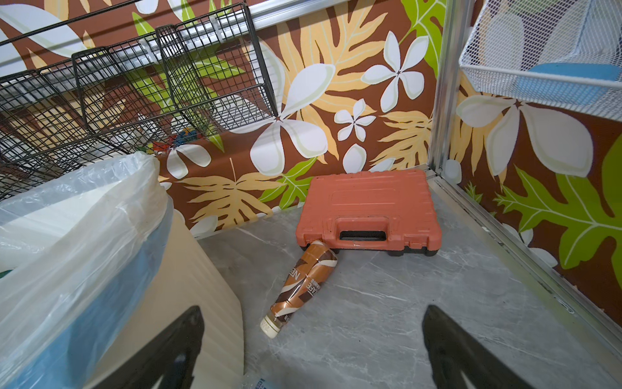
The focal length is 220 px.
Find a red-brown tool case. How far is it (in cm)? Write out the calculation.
Pixel: (366, 209)
Edge pixels: (303, 209), (435, 213)
Size in pixels = √((435 - 303)² + (213 - 209)²) = 132 px
Real size ≈ 25.7 cm
Depth = focal length × real size / size in pixels = 220 × 25.7 / 132 = 42.8 cm
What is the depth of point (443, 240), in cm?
41.7
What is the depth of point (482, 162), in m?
0.467
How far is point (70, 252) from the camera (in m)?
0.133
